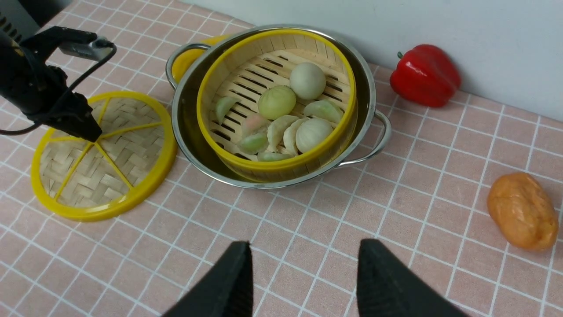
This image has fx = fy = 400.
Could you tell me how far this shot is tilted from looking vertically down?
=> 32 degrees
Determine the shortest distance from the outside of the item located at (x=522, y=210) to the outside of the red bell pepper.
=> 13.9 cm
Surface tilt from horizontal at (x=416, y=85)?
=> 80 degrees
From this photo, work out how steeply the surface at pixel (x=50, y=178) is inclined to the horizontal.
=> 4 degrees
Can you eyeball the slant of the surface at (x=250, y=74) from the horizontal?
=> 9 degrees
